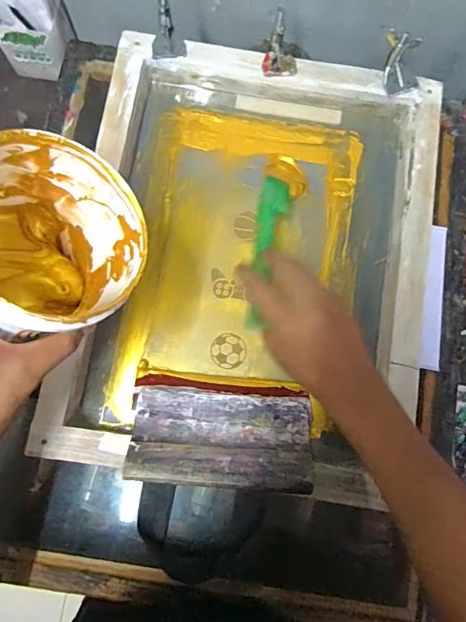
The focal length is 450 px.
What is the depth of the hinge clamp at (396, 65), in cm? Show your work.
Endpoints: (393, 29), (390, 95)
Physical span: about 7.2 cm
Span in the image = sqrt((393 - 390)^2 + (95 - 29)^2) = 66 px
Distance from the camera = focal length * physical span / span in the image = 450 * 7.2 / 66 = 49.1 cm
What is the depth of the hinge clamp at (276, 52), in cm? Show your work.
Endpoints: (279, 7), (279, 76)
Physical span: about 7.5 cm
Span in the image = 76 - 7 = 69 px
Distance from the camera = focal length * physical span / span in the image = 450 * 7.5 / 69 = 48.9 cm
